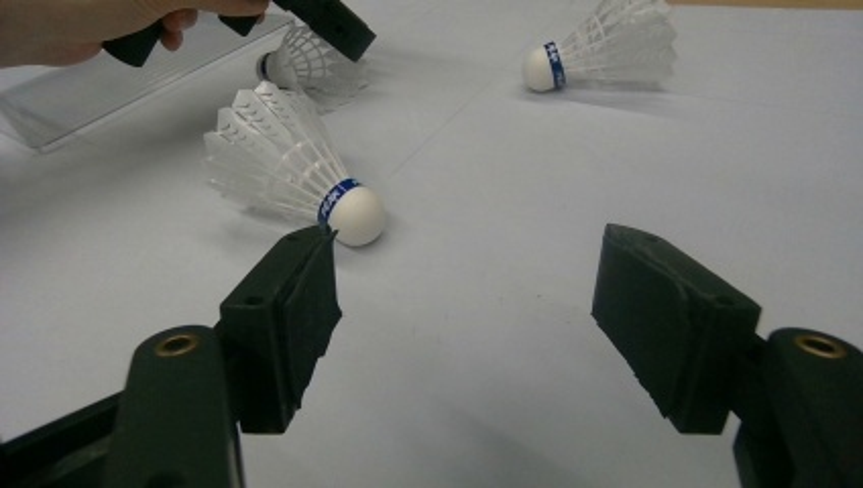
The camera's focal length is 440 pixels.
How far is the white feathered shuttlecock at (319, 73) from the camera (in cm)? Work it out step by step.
Actual size ≈ 5.7 cm
Edge pixels: (278, 49), (354, 95)
Size in pixels = √((354 - 278)² + (95 - 49)²) = 89 px
Distance from the camera = focal length × actual size / size in pixels = 440 × 5.7 / 89 = 28.2 cm
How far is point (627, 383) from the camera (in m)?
0.139
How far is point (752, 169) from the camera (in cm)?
20.6
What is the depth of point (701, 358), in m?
0.070
